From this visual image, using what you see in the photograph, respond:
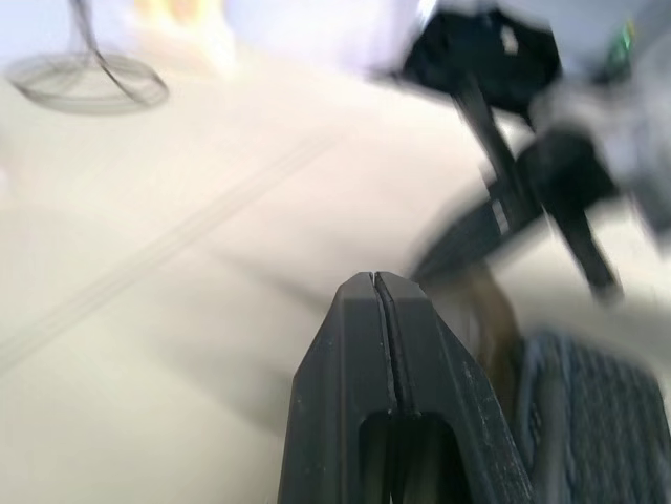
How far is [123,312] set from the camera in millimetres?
242

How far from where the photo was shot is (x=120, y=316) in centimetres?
24.0

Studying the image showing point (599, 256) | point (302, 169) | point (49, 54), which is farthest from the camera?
point (49, 54)

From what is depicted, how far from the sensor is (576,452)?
0.680ft

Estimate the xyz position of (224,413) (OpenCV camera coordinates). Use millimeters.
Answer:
(-54, 77, 200)

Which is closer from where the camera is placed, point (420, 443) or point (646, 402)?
point (420, 443)

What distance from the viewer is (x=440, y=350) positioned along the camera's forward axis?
0.216 ft

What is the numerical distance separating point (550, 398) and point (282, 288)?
0.172m

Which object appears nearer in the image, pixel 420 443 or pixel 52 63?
pixel 420 443

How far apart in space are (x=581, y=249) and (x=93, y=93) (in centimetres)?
52.1

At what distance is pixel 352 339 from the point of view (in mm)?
66

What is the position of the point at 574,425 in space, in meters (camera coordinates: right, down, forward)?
(0.127, 0.091, 0.218)

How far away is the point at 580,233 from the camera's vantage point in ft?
0.590

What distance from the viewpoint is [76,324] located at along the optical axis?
23.1cm

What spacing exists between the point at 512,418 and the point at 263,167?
12.11 inches

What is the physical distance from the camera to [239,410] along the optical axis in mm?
203

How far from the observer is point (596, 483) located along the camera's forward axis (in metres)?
0.197

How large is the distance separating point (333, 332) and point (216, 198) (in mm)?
307

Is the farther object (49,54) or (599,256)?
(49,54)

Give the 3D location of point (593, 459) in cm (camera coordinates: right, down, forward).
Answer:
(13.0, 10.3, 20.6)

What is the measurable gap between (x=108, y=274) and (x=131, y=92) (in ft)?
1.075

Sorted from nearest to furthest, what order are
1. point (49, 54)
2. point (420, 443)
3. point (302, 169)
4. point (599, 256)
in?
point (420, 443)
point (599, 256)
point (302, 169)
point (49, 54)

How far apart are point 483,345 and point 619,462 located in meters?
0.085
